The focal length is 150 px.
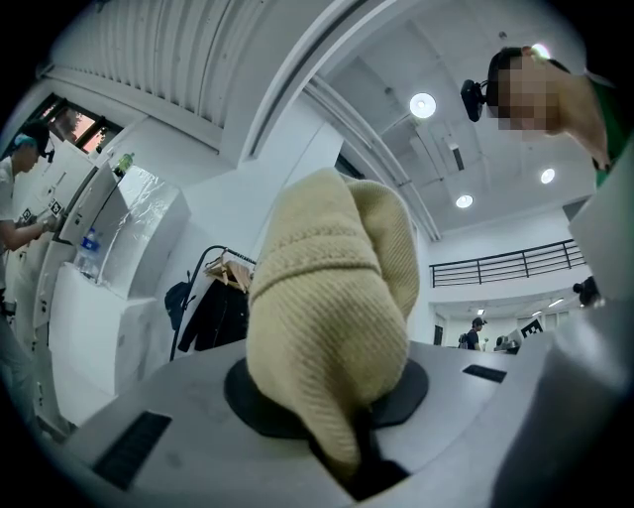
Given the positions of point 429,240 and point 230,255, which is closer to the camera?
point 230,255

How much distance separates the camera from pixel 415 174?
3.63m

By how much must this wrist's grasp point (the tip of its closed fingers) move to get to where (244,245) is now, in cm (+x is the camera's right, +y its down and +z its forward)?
(-65.8, -12.1, 112.4)

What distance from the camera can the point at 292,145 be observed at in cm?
178.9

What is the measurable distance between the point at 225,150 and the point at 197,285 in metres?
1.21

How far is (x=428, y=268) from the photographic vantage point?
180.58 inches

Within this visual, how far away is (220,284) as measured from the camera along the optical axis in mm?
1016

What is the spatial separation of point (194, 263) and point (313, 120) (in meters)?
2.90

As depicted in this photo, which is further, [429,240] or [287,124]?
[429,240]

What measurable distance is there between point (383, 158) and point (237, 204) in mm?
3365

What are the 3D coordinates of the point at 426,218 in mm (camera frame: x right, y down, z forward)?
(3606, -1153, 4313)

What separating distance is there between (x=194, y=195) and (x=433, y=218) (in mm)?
6471

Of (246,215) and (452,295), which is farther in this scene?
(452,295)

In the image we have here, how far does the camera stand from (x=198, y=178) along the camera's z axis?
103.6 cm

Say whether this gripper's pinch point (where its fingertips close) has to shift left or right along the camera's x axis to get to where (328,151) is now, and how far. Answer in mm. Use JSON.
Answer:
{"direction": "right", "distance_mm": 160}

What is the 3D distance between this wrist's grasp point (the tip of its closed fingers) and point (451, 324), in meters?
7.60

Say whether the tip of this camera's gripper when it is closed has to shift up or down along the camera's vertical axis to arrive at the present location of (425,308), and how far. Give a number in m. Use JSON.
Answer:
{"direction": "down", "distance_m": 1.659}

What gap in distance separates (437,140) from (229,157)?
13.896 feet

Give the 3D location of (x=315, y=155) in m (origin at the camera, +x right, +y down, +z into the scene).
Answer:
(-0.044, -1.476, 2.022)

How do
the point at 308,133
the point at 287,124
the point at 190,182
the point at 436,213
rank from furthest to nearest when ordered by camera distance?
1. the point at 436,213
2. the point at 308,133
3. the point at 287,124
4. the point at 190,182

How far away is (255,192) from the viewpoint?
4.504 feet

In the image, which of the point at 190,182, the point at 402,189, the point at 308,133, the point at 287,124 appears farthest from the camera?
the point at 402,189

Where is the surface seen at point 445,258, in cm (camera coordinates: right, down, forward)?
(438.3, 18.0, 427.7)

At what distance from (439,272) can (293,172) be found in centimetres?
541.4

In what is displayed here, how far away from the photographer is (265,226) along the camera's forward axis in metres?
1.39

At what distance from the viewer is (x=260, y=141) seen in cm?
124.8

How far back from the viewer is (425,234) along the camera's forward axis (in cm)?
487.2
